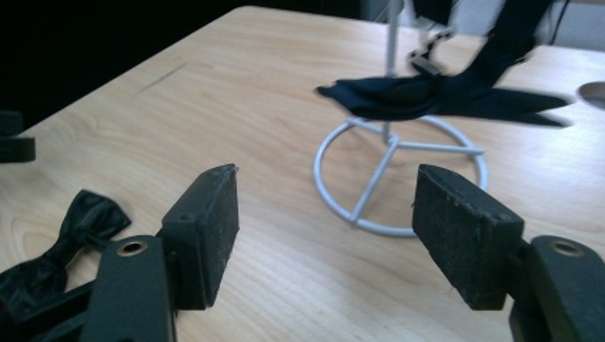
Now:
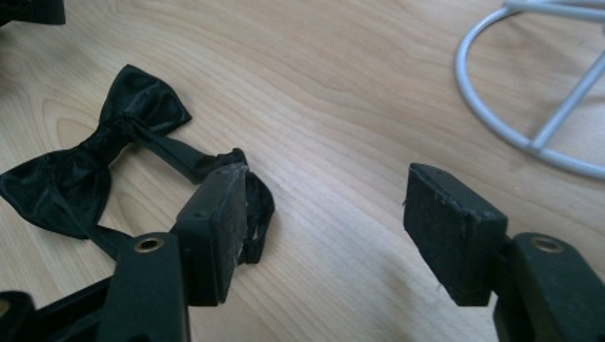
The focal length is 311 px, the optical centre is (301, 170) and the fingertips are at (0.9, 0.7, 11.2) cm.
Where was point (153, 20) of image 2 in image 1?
[105, 146]
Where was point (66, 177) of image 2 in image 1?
[32, 280]
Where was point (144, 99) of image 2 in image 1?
[94, 213]
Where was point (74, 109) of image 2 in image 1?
[39, 223]
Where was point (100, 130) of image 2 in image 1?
[59, 241]
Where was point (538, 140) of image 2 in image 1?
[354, 213]
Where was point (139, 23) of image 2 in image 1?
[94, 149]
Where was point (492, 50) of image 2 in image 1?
[339, 152]
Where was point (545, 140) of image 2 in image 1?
[358, 212]
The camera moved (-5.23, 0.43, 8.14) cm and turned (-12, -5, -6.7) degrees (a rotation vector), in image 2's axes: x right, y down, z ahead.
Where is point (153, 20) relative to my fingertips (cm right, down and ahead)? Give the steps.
Same point in image 1: (105, 146)
Lens distortion: small
Corrected for the turn = (105, 146) rotated by (12, 5, 6.7) degrees = (141, 60)
Shift in y = 60 − 20 = 40 px
Pixels from centre = 60 − 170 = -110 px
Depth = (focal length × move down − pixels from centre × move ahead) ÷ shift = (311 × 0.43 − (-110) × 8.14) ÷ 40 = (133.73 − (-895.4)) ÷ 40 = 1029.13 ÷ 40 = 25.7 cm
Right of the camera ≈ -12.4 cm
Down from the camera ≈ -12.6 cm
From the fingertips = (right, down, depth) − fingertips = (-12.4, -12.6, 25.7) − (0.9, 0.7, 11.2) = (-13.3, -13.3, 14.5) cm
Is that point where the fingertips would close? no
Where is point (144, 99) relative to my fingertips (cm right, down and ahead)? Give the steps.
Same point in image 1: (94, 213)
Lens distortion: small, but there's too little parallax to triangulate reliably
Depth by eye ≈ 17.4 cm
Right of the camera = (x − centre x) × depth ÷ focal length = (144 − 301) × 17.4 ÷ 311 = -8.8 cm
Down from the camera = (y − centre y) × depth ÷ focal length = (99 − 170) × 17.4 ÷ 311 = -4.0 cm
From the fingertips = (right, down, depth) − fingertips = (-8.8, -4.0, 17.4) − (0.9, 0.7, 11.2) = (-9.7, -4.7, 6.2) cm
Is that point where the fingertips would close? no
